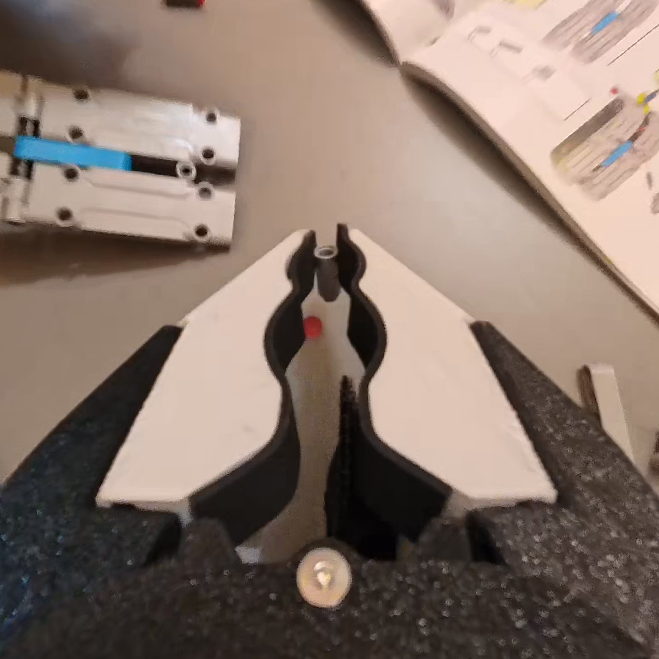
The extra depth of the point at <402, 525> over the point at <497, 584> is 1 in.
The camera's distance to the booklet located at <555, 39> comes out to 7 in.
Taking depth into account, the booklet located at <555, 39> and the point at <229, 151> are 6 in apart.
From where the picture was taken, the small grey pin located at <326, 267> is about 5 in away.
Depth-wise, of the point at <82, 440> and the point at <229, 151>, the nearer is the point at <82, 440>.
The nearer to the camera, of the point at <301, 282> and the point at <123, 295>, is the point at <301, 282>.
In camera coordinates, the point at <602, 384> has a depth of 7 in.
